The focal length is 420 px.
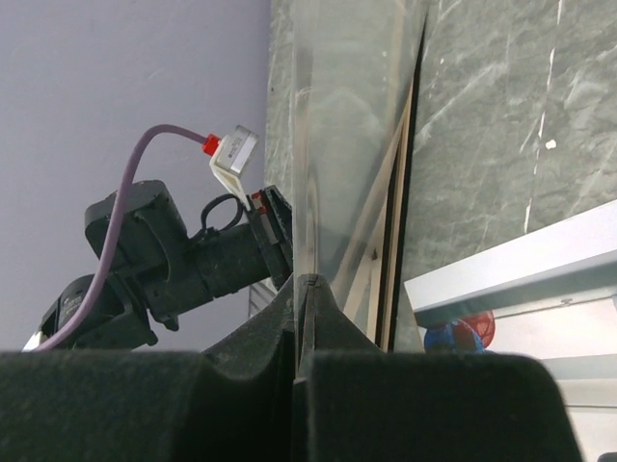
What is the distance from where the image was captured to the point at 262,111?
0.72 metres

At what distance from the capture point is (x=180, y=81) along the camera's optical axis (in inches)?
26.05

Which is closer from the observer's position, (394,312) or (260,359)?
(260,359)

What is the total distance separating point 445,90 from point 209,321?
1.958 feet

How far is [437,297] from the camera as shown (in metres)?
0.36

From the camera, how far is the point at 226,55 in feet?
2.24

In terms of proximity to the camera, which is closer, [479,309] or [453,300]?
[479,309]

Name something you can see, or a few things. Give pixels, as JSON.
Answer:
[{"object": "clear sheet", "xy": [342, 115]}]

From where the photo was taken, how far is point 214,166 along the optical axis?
372 millimetres

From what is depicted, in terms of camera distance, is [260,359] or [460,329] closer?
[260,359]

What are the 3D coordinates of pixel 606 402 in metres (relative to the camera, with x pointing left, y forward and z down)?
(-0.174, 0.235, 0.100)

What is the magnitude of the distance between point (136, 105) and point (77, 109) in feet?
0.26

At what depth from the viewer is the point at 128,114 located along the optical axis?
640mm

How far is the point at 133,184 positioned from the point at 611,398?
1.212 feet

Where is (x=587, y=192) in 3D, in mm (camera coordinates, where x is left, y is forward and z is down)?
(-170, 246, -24)

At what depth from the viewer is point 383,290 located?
42.5 cm

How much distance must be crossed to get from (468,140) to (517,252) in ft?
0.32

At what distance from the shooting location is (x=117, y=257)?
0.34m
